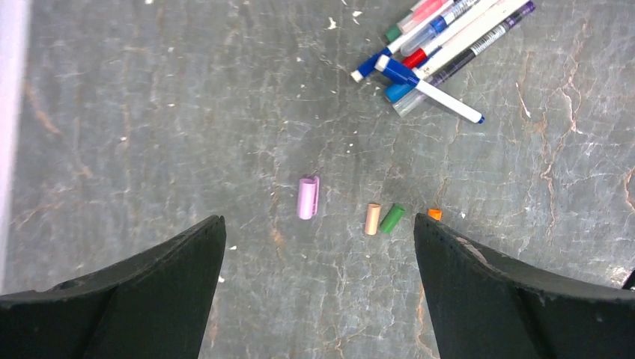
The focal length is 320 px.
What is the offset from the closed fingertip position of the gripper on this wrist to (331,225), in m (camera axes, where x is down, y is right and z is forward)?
(0.030, 0.011, 0.202)

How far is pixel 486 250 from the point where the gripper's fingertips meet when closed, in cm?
7.2

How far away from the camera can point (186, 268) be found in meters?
0.105

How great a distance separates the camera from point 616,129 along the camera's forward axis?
28.0 cm

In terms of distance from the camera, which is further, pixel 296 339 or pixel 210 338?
pixel 210 338

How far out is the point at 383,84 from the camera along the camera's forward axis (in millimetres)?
312

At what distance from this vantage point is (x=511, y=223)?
1.028ft

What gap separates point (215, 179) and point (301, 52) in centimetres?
16.9

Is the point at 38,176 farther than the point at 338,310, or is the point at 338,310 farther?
the point at 38,176

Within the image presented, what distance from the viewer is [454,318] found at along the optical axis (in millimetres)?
103

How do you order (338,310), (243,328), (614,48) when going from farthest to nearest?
(243,328), (338,310), (614,48)

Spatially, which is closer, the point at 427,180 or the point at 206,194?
the point at 427,180

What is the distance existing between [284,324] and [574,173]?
343 millimetres

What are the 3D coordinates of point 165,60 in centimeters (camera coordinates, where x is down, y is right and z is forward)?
(-13.2, -17.2, 35.3)

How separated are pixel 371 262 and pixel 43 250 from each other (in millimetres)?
450

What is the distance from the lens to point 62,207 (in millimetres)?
423

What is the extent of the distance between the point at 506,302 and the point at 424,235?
0.196ft

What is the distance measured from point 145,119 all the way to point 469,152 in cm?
35.4

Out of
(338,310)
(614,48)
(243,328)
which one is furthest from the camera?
(243,328)

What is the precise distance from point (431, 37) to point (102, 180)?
0.411 metres

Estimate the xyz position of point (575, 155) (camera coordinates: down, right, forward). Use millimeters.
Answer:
(-23, 229, 291)

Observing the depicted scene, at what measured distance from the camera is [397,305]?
355 mm

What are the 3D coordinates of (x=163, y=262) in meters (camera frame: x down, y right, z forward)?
(0.023, -0.045, 0.092)

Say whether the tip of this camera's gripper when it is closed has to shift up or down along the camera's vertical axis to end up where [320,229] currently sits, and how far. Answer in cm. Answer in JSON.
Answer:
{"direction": "down", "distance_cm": 3.5}

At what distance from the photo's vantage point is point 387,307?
0.357 meters

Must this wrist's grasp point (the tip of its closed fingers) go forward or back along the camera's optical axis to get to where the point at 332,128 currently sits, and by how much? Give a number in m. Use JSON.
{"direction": "forward", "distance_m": 0.182}

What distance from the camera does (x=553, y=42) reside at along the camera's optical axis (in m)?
0.277
